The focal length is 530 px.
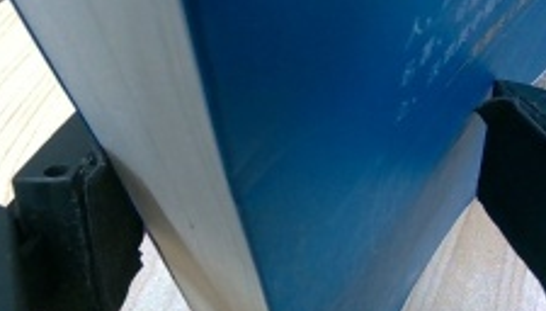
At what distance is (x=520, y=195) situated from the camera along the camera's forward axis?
88 mm

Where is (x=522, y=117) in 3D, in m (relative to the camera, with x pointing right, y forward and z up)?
(0.041, 0.085, 0.006)

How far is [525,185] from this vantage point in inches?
3.42

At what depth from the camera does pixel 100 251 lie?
0.080 metres

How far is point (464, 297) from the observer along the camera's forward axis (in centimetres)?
14.4

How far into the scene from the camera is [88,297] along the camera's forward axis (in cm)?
8.0

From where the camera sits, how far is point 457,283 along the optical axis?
147 mm

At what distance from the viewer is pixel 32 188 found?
74 millimetres

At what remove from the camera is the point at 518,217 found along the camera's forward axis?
9.0 centimetres

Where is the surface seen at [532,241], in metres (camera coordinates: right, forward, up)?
(0.044, 0.088, -0.014)

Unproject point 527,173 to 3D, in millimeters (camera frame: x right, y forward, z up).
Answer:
(42, 86, -3)

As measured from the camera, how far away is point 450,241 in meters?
0.154
